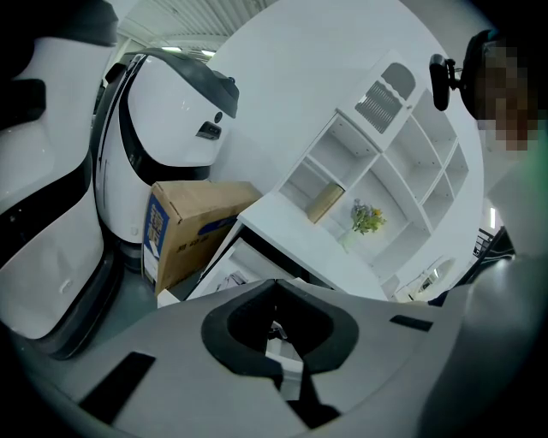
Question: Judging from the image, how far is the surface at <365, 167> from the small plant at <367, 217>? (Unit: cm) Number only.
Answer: 32

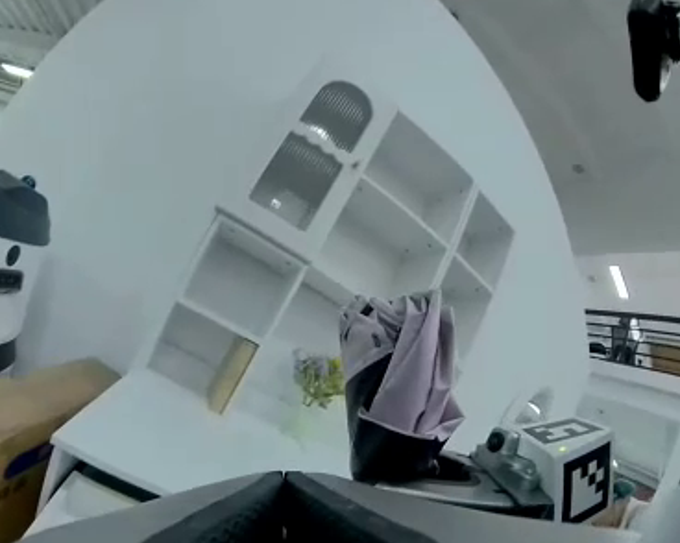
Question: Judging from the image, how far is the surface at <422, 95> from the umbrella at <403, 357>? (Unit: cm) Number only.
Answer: 161

